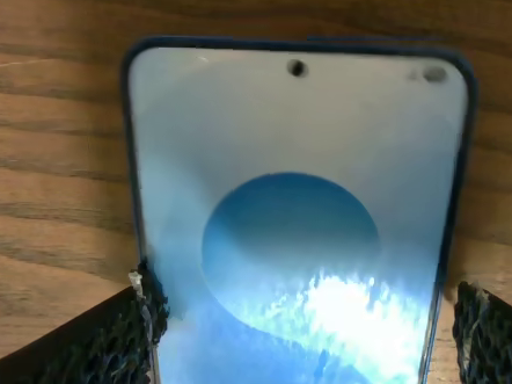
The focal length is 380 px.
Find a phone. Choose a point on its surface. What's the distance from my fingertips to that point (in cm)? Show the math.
Where the fingertips would meet: pixel (305, 309), depth ≈ 9.5 cm
Phone: pixel (298, 142), depth ≈ 8.5 cm
Forward = object depth − fingertip depth = 8.5 − 9.5 = -1.0 cm
Right of the fingertips ≈ -0.2 cm
Down from the fingertips ≈ -4.1 cm
Distance = √(forward² + right² + down²) = √((-1.0)² + (-0.2)² + (-4.1)²) = 4.2 cm
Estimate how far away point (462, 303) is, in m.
0.10
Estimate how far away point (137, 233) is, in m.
0.10
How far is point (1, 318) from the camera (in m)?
0.11
